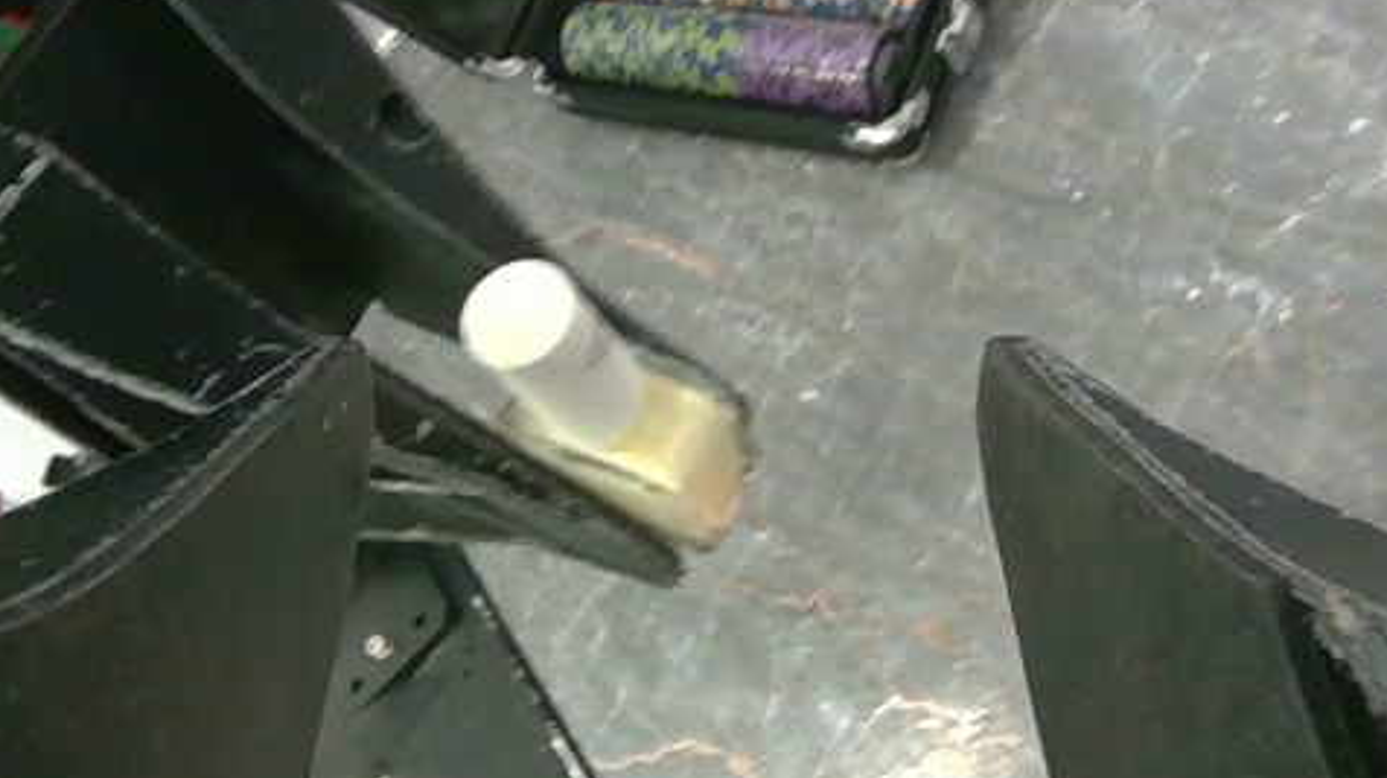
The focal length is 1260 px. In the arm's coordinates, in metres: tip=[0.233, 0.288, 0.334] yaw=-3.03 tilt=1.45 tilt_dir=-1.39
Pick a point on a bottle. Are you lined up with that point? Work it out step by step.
Bottle: at (616, 412)
Where the gripper would land if lowered vertically: (1178, 744)
Error right in the picture ≈ -0.024 m
Error up in the picture ≈ 0.008 m
Picture right, in the arm's axes = (cos(yaw), sin(yaw)) = (cos(-3.03), sin(-3.03)) = (-0.994, -0.111)
Picture up, in the arm's axes = (-sin(yaw), cos(yaw)) = (0.111, -0.994)
Move = error right × picture right + error up × picture up = -0.024 × (-0.994, -0.111) + 0.008 × (0.111, -0.994) = (0.025, -0.005) m
New position = tip + move = (0.233, 0.288) + (0.025, -0.005) = (0.258, 0.283) m
Length of the move = √(0.025² + (-0.005)²) = 0.025 m
Lined up (within 0.02 m)? 0.025 ≥ 0.02, so no
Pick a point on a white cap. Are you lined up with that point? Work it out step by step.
White cap: at (537, 333)
Where the gripper would land if lowered vertically: (1178, 744)
Error right in the picture ≈ -0.022 m
Error up in the picture ≈ 0.010 m
Picture right, in the arm's axes = (cos(yaw), sin(yaw)) = (cos(-3.03), sin(-3.03)) = (-0.994, -0.111)
Picture up, in the arm's axes = (-sin(yaw), cos(yaw)) = (0.111, -0.994)
Move = error right × picture right + error up × picture up = -0.022 × (-0.994, -0.111) + 0.010 × (0.111, -0.994) = (0.023, -0.007) m
New position = tip + move = (0.233, 0.288) + (0.023, -0.007) = (0.256, 0.281) m
Length of the move = √(0.023² + (-0.007)²) = 0.024 m
Lined up (within 0.02 m)? 0.024 ≥ 0.02, so no
